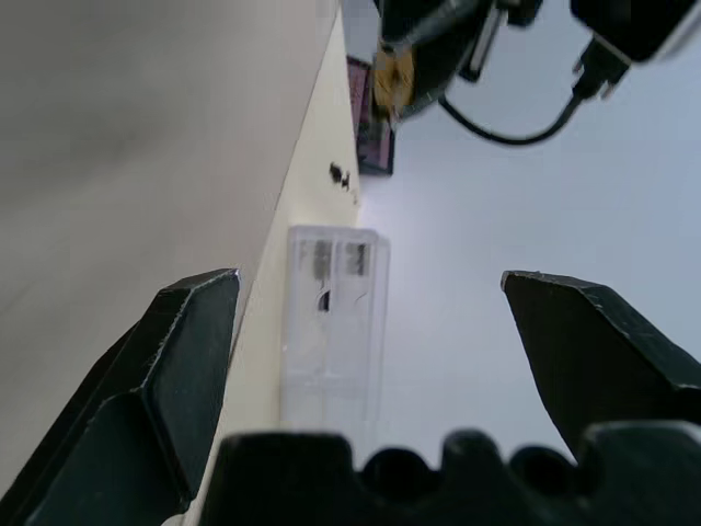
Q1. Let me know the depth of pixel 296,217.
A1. 0.468 m

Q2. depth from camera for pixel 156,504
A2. 0.062 m

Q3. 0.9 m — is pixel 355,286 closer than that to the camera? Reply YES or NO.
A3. YES

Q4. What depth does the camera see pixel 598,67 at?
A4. 0.178 m

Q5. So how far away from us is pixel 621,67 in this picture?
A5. 0.172 m

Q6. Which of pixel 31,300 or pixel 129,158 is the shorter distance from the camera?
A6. pixel 31,300

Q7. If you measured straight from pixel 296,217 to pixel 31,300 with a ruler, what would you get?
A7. 0.323 m

